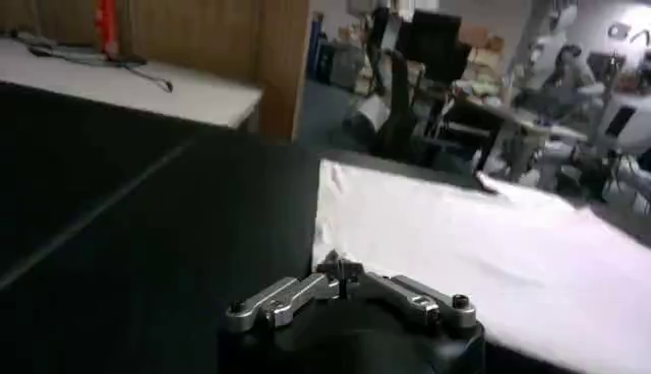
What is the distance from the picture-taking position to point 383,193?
0.586 m

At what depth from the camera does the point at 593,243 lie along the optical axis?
0.549 meters

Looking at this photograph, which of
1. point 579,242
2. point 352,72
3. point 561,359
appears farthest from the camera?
point 352,72

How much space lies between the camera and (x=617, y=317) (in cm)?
38.9

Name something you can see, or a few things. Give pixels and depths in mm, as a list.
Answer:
- shirt (488,254): 464 mm

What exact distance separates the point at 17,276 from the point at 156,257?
0.112m

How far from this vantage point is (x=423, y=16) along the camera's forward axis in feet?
7.601

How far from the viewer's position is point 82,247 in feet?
1.141

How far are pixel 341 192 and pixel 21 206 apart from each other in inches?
16.46

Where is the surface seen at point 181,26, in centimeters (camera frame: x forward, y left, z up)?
(137.3, 58.2, 66.1)

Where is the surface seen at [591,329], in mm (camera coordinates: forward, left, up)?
(362, -292, -155)

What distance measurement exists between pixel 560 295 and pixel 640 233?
0.373 m

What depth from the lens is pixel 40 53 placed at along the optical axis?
41.13 inches

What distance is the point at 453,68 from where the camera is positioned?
244.3 centimetres

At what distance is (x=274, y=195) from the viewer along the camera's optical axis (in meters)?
0.515

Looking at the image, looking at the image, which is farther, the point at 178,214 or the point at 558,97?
the point at 558,97

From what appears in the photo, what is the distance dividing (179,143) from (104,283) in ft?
1.189

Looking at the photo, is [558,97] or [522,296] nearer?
[522,296]
